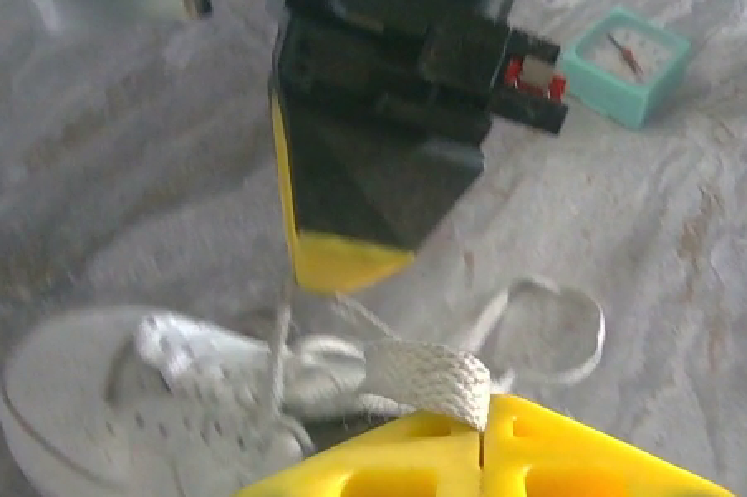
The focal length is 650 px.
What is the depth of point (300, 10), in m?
0.174
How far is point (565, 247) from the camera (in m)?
0.361
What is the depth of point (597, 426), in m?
0.303
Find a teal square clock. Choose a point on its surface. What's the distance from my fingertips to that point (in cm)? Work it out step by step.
Where the fingertips would meet: at (481, 437), depth ≈ 9.3 cm
Teal square clock: at (626, 63), depth ≈ 40.0 cm
Ahead = object depth - fingertip depth = 40.0 - 9.3 = 30.7 cm
Right of the fingertips ≈ 9.4 cm
Down from the fingertips ≈ -11.5 cm
Straight-line distance = √(ahead² + right² + down²) = √(30.7² + 9.4² + (-11.5)²) = 34.1 cm
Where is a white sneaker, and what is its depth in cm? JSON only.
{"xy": [141, 414], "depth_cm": 25.5}
